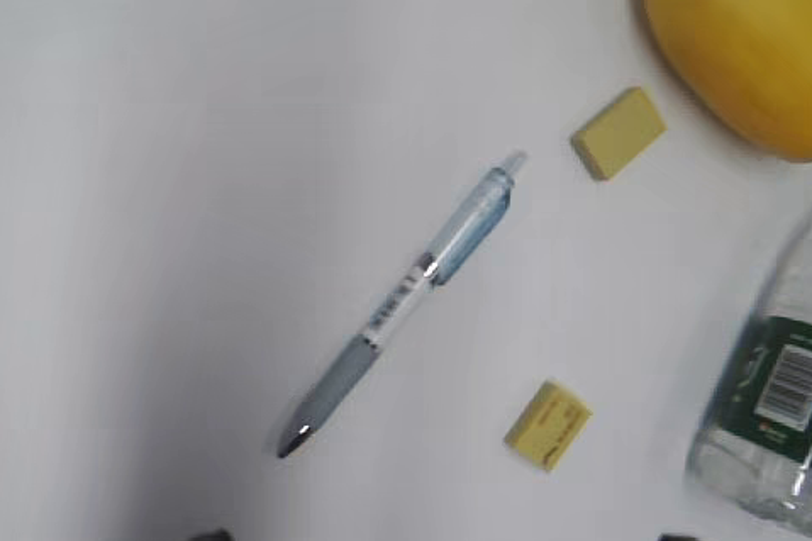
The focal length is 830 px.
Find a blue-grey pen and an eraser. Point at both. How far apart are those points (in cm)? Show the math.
Blue-grey pen: pixel (475, 219), depth ≈ 31.7 cm
Eraser: pixel (617, 134), depth ≈ 32.4 cm
Difference in the image plane ≈ 6.5 cm
Depth difference = 32.4 − 31.7 = 0.7 cm
Distance = √(difference in the image plane² + depth difference²) = √(6.5² + 0.7²) = 6.5 cm
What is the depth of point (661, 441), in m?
0.375
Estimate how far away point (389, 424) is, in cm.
33.3
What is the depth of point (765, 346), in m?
0.353
